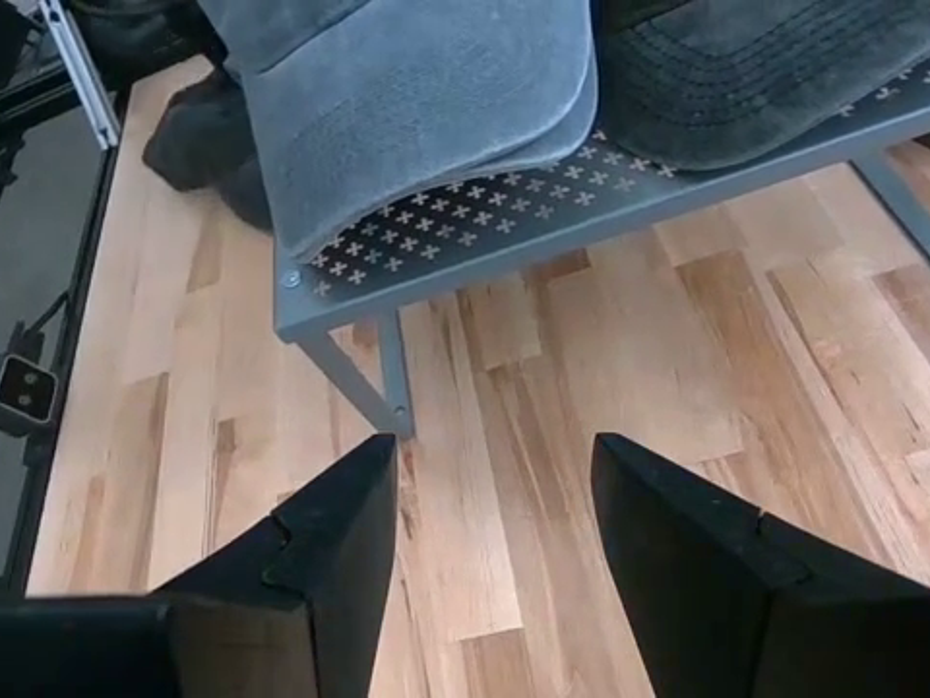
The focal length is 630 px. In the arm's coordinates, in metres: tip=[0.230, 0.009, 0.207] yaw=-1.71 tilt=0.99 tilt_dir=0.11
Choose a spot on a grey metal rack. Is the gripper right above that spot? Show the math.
Grey metal rack: at (626, 175)
Where the gripper would land: (631, 644)
Offset right in the image: about 0.035 m
Offset up in the image: about 0.145 m
Image right, in the arm's axes = (cos(yaw), sin(yaw)) = (cos(-1.71), sin(-1.71)) = (-0.139, -0.990)
Image up, in the arm's axes = (-sin(yaw), cos(yaw)) = (0.990, -0.139)
Move = offset right * image right + offset up * image up = 0.035 * (-0.139, -0.990) + 0.145 * (0.990, -0.139) = (0.139, -0.055) m
New position = tip + move = (0.230, 0.009) + (0.139, -0.055) = (0.369, -0.046) m
Length of the move = sqrt(0.139^2 + (-0.055)^2) = 0.149 m
Lined up (within 0.02 m)? 0.149 >= 0.02, so no
